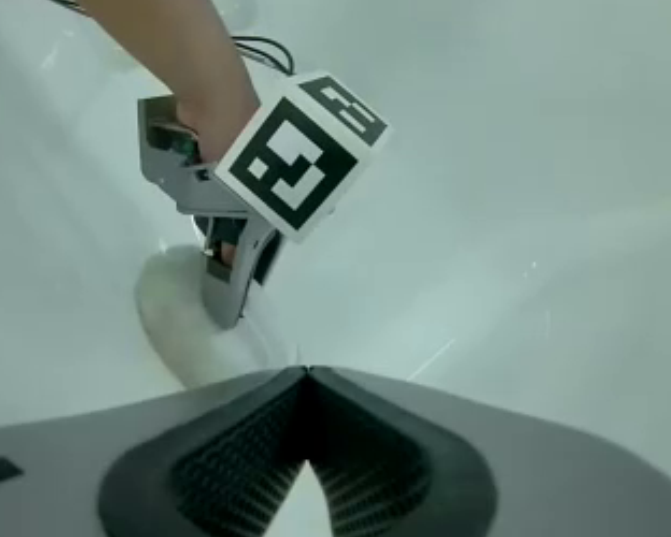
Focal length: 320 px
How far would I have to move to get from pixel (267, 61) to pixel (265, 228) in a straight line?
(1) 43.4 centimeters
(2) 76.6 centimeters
(2) 76.6 centimeters
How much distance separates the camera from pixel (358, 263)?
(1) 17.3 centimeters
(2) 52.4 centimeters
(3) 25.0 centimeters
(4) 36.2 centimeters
(2) 52.4 centimeters
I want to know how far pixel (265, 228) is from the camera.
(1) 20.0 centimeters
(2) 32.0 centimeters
(1) 20.0 centimeters
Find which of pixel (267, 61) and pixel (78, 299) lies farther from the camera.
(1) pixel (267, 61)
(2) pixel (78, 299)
(1) pixel (267, 61)
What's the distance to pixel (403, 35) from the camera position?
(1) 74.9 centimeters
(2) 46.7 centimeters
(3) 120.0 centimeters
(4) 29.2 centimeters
(2) 46.7 centimeters
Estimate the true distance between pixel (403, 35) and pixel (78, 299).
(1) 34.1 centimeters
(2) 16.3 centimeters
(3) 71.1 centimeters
(3) 71.1 centimeters
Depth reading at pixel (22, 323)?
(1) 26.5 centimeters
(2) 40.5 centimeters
(2) 40.5 centimeters
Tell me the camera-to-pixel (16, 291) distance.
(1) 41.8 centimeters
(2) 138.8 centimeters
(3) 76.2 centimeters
(1) 41.8 centimeters
